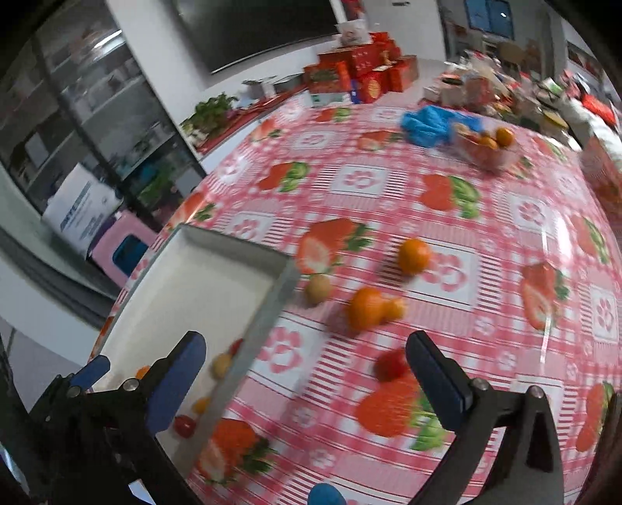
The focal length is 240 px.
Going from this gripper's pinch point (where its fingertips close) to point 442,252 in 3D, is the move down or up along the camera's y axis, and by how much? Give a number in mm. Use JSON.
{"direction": "up", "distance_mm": 50}

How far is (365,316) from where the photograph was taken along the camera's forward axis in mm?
178

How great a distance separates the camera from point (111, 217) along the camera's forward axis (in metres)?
0.794

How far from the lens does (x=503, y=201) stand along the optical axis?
22.5 centimetres

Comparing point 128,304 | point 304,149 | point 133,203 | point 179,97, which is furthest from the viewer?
point 179,97

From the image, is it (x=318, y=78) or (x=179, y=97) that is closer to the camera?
(x=179, y=97)

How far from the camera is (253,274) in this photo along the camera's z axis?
0.877 feet

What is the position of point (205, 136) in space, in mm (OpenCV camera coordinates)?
(-699, -905, 1389)

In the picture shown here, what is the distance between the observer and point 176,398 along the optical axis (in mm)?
73

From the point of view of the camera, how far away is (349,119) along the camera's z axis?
17.36 inches

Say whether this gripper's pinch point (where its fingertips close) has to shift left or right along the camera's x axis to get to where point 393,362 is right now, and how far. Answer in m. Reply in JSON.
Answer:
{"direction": "right", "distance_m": 0.066}

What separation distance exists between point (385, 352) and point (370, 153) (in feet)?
0.995

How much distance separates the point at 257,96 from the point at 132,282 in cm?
191.5

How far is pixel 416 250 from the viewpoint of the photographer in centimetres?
19.6

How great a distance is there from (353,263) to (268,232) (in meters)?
0.123

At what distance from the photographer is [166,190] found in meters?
1.260

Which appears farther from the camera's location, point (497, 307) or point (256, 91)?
point (256, 91)

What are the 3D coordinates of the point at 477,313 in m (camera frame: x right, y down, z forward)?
(0.157, 0.044, 0.173)

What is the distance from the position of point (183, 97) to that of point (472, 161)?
1.778m

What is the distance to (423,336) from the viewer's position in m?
0.095

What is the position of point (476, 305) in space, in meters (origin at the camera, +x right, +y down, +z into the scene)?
(0.159, 0.037, 0.177)

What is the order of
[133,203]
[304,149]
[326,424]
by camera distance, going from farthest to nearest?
[133,203] > [304,149] > [326,424]

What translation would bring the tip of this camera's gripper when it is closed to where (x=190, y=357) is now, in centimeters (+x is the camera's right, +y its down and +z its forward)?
(-5.1, 0.4, -3.9)

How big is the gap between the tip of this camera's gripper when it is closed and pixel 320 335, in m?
0.086

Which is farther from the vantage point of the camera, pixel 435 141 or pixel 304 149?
pixel 304 149

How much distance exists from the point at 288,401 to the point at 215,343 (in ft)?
0.325

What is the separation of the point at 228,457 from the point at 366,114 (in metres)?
0.616
